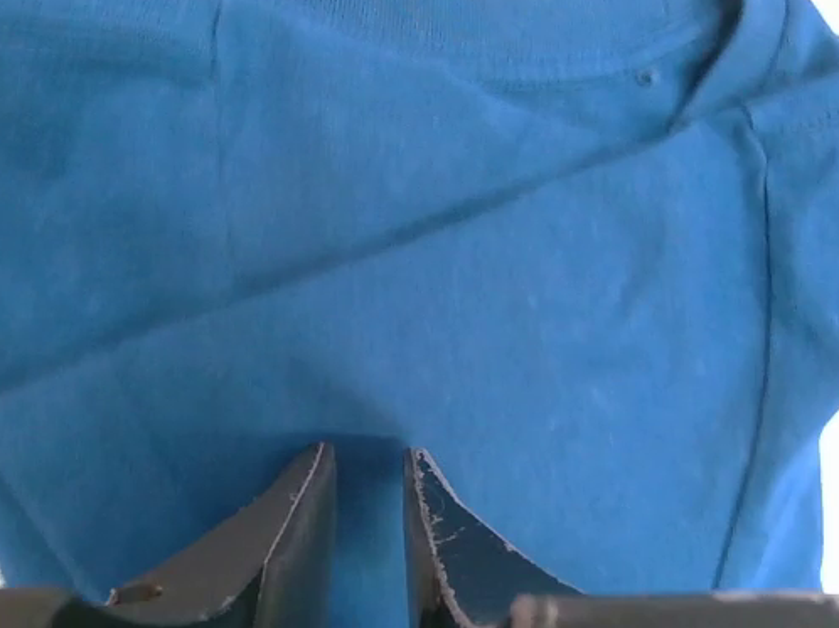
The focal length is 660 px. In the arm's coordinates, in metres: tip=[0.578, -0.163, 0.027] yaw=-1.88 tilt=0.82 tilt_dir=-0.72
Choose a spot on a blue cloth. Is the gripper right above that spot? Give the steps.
Blue cloth: at (208, 209)
Where the gripper would land: (360, 454)
Gap right in the picture ~ -0.032 m
Gap up in the picture ~ 0.055 m
Picture right, in the arm's axes = (cos(yaw), sin(yaw)) = (cos(-1.88), sin(-1.88)) = (-0.304, -0.953)
Picture up, in the arm's axes = (-sin(yaw), cos(yaw)) = (0.953, -0.304)
Move = gap right * picture right + gap up * picture up = -0.032 * (-0.304, -0.953) + 0.055 * (0.953, -0.304) = (0.062, 0.014) m
Goal = tip + move = (0.578, -0.163) + (0.062, 0.014) = (0.640, -0.149) m
Distance to move = sqrt(0.062**2 + 0.014**2) = 0.064 m
Lined up (within 0.02 m)? 0.064 >= 0.02, so no
